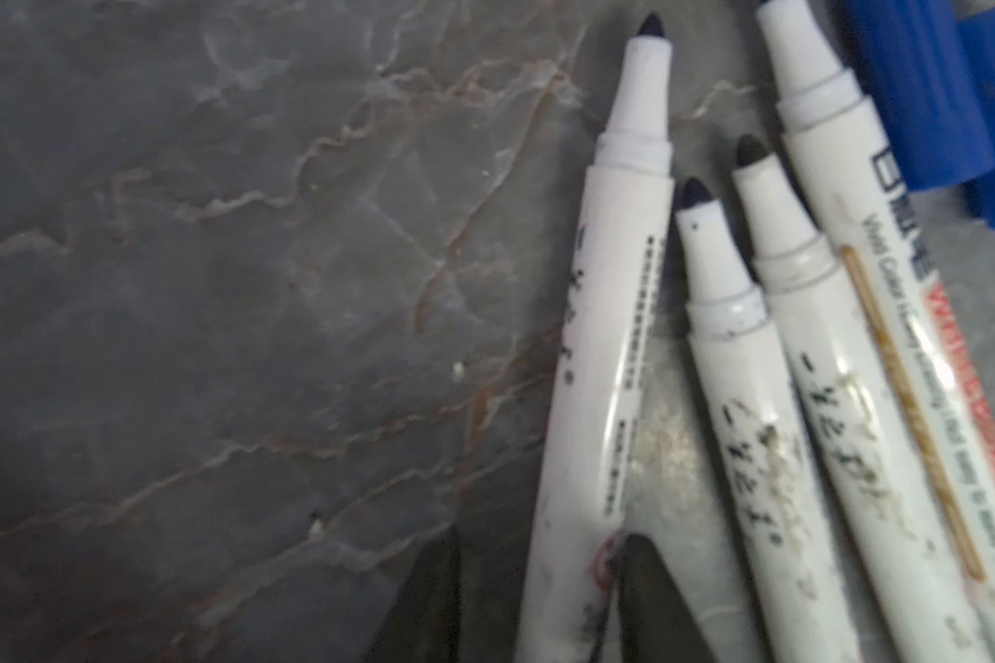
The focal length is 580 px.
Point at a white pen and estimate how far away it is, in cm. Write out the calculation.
Pixel: (614, 252)
Edges: (553, 387), (640, 401)
Apparent size = √((640 - 553)² + (401 - 387)²) = 88 px
Actual size ≈ 1.3 cm
Distance from the camera = focal length × actual size / apparent size = 580 × 1.3 / 88 = 8.6 cm
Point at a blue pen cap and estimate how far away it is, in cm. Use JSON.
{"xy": [917, 70], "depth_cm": 9.1}
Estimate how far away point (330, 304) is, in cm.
9.4
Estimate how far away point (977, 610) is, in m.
0.099
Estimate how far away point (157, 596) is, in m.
0.094
